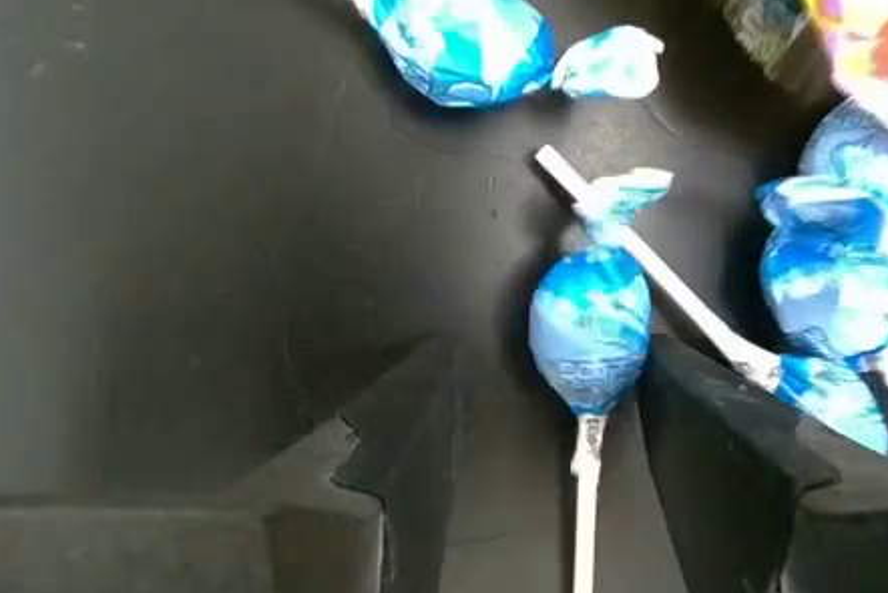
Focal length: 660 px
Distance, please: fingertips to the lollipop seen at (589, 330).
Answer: 1.8 centimetres.
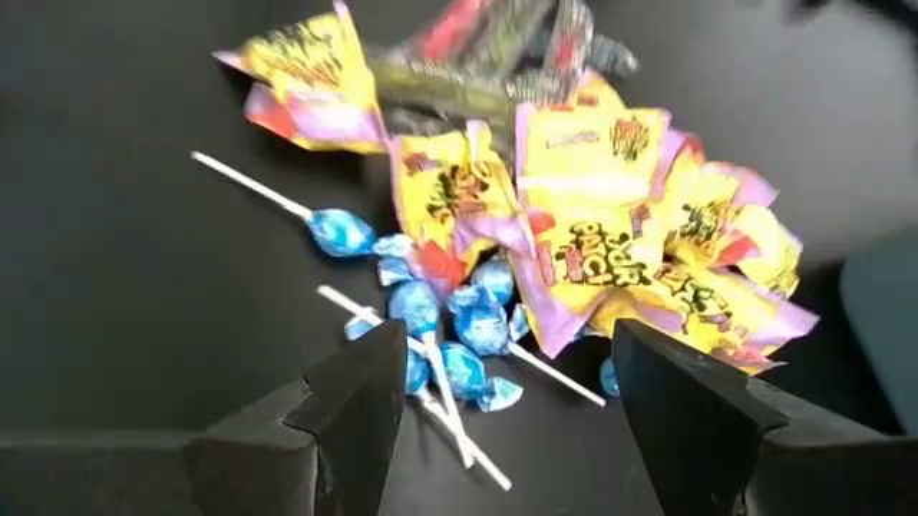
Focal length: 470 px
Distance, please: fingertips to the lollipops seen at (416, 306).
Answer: 8.8 centimetres.
